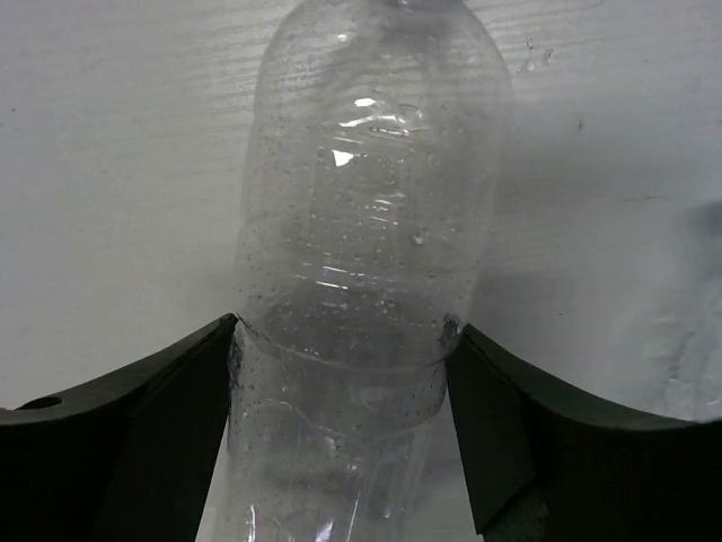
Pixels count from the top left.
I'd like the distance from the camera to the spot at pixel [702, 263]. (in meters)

0.145 m

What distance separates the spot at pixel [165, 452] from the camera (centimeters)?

9.4 cm

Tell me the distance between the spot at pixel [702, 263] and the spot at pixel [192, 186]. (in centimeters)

17.6 cm

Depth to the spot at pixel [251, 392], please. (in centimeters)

16.6 cm

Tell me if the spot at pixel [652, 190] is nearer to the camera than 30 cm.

yes

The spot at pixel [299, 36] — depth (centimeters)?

13.7 cm

